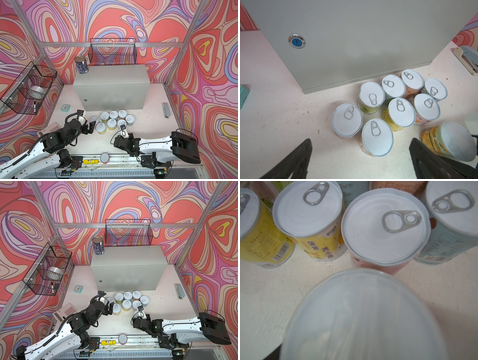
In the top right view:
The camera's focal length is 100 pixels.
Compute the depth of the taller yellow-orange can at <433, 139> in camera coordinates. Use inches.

approximately 9.9 inches

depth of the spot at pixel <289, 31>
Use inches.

approximately 6.7 inches

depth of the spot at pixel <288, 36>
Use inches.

approximately 6.9 inches

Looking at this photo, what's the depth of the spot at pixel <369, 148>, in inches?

approximately 8.5 inches

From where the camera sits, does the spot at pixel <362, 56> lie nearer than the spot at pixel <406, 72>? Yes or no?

yes

